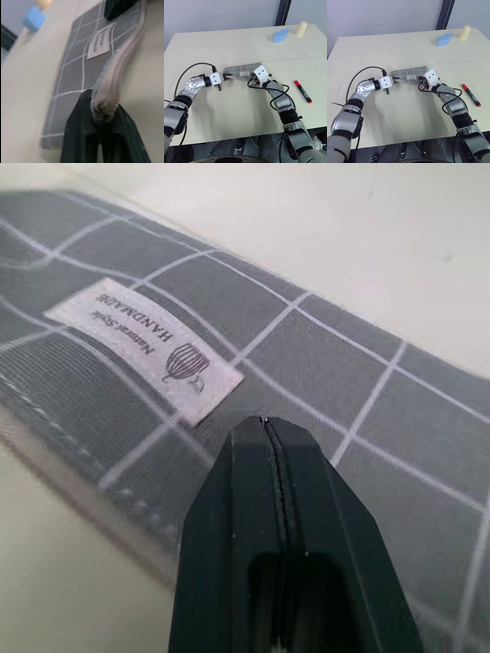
* **distance from the spot at <373, 377> to the white label located at <144, 349>:** 74 millimeters
* **the spot at <244, 390> to the spot at <127, 427> straight line:** 35 millimeters
* **the white label located at <144, 349> range from camera:** 112 millimeters
